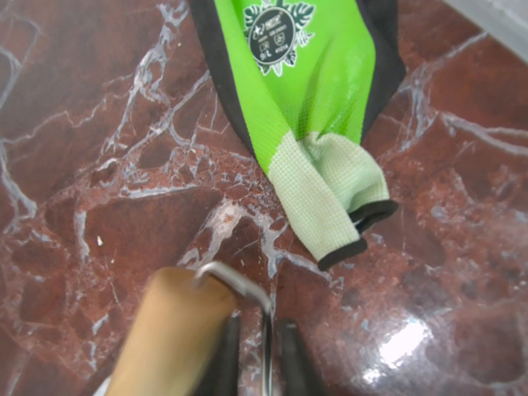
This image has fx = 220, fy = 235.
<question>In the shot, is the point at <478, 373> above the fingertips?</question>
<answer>no</answer>
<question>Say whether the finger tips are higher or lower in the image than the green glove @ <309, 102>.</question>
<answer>lower</answer>
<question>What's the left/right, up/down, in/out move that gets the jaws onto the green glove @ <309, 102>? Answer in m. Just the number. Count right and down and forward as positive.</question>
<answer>(0.026, -0.078, 0.065)</answer>
